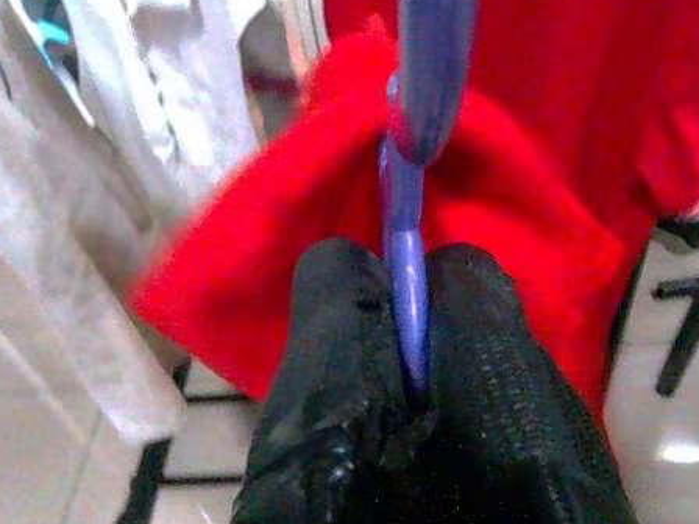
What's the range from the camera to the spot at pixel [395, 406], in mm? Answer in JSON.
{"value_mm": 65}
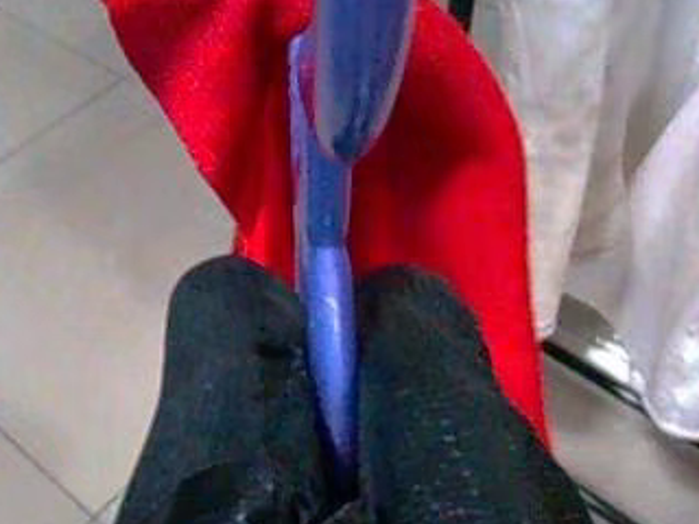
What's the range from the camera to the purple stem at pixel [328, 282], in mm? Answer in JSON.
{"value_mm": 80}
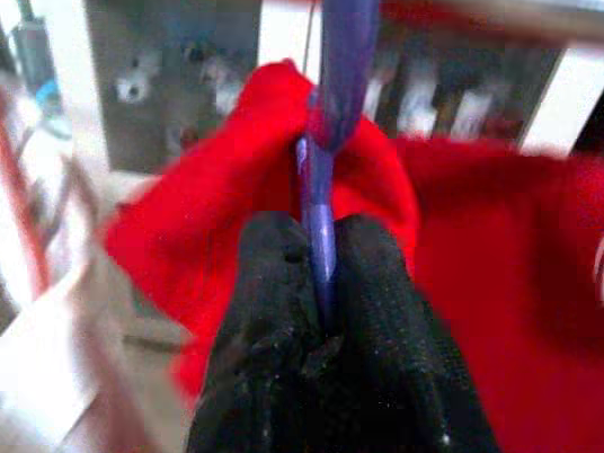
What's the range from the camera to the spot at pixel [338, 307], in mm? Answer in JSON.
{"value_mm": 73}
